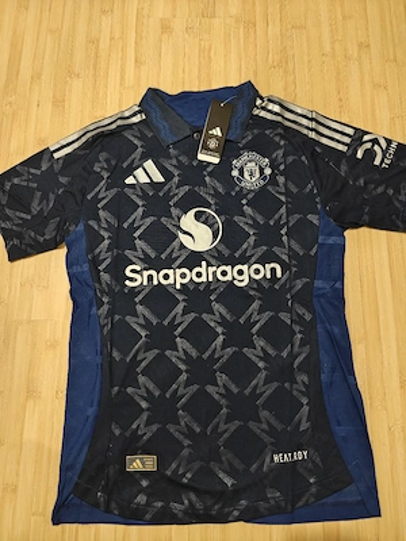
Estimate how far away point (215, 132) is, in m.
0.654
